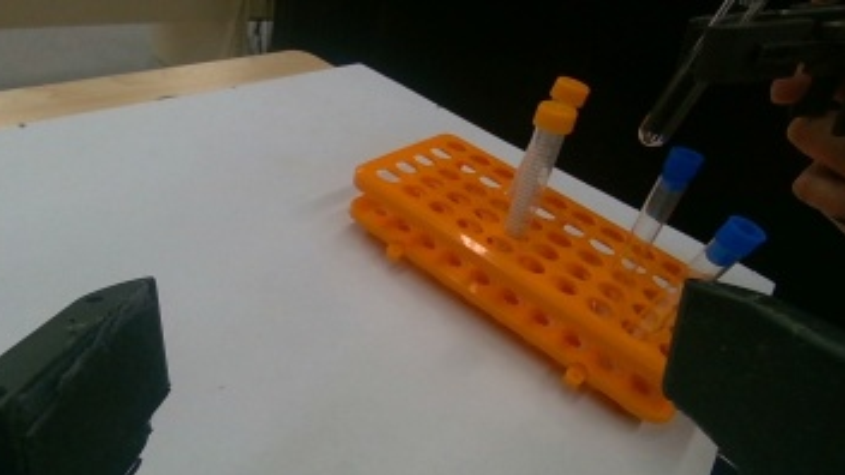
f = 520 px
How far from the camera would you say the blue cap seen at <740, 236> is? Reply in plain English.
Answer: From the viewpoint of this photo, the blue cap seen at <740, 236> is 23 centimetres away.
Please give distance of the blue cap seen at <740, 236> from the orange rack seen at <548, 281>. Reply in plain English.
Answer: The straight-line distance between the blue cap seen at <740, 236> and the orange rack seen at <548, 281> is 10 centimetres.
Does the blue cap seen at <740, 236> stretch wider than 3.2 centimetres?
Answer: Nope
